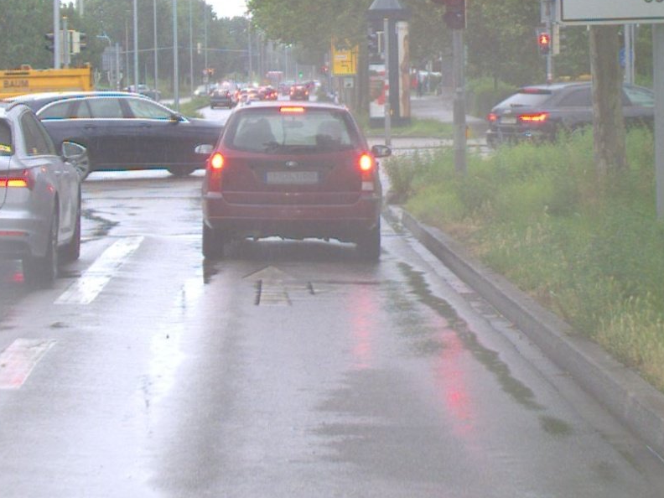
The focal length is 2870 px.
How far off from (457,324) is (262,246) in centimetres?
197

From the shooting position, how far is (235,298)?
88.2 ft

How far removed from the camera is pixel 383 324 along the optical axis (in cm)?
2675

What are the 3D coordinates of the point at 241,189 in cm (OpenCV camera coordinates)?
(-83, -54, 2639)

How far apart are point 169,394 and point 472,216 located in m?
4.72

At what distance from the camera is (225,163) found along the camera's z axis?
88.4 ft

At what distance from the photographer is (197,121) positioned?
26.9 metres

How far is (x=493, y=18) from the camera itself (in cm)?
2693

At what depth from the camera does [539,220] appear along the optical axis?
1076 inches

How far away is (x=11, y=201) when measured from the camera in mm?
22360

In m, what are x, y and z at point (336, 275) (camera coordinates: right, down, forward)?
(0.04, 0.25, 27.01)

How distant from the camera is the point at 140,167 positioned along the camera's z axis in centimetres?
2697

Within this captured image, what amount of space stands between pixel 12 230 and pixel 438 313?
6.01 m

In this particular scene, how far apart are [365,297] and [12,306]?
5.27 metres

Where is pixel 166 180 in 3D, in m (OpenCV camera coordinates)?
(-1.56, -0.64, 27.04)

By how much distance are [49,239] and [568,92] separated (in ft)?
21.3

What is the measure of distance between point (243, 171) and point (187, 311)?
1596mm

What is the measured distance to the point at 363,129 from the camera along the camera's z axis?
26.7m
